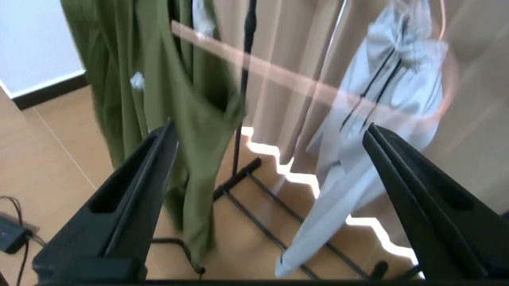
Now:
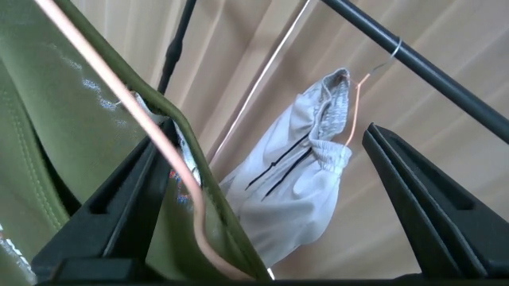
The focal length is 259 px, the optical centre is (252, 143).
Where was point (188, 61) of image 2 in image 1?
[264, 37]
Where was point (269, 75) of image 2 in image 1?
[342, 24]
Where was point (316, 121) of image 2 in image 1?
[399, 36]
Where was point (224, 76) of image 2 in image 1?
[299, 40]
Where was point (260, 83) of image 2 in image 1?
[335, 35]
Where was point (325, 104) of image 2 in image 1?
[403, 18]
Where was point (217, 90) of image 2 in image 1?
[295, 56]
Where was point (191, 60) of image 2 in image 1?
[266, 36]
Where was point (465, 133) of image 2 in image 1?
out of view
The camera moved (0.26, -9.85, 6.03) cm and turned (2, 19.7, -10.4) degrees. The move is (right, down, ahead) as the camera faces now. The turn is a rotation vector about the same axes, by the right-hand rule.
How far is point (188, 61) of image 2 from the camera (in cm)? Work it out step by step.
In image 1: (264, 37)
Lens distortion: small
With the camera's turn undone = (264, 37) rotated by (-2, -19.7, 10.4) degrees = (193, 40)
Parallax in y = 40 − 61 = -21 px
Pixels from centre = 40 − 143 = -103 px
Depth = (focal length × move down − pixels from centre × move ahead) / parallax = (259 × (-9.85) − (-103) × 6.03) / (-21) = (-2551.15 − (-621.09)) / (-21) = -1930.06 / (-21) = 91.9 cm
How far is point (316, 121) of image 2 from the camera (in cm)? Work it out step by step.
In image 1: (399, 36)
Lens distortion: small
With the camera's turn undone = (399, 36) rotated by (-2, -19.7, 10.4) degrees = (310, 76)
Parallax in y = 76 − 121 = -45 px
Pixels from centre = 76 − 143 = -67 px
Depth = (focal length × move down − pixels from centre × move ahead) / parallax = (259 × (-9.85) − (-67) × 6.03) / (-45) = (-2551.15 − (-404.01)) / (-45) = -2147.14 / (-45) = 47.7 cm
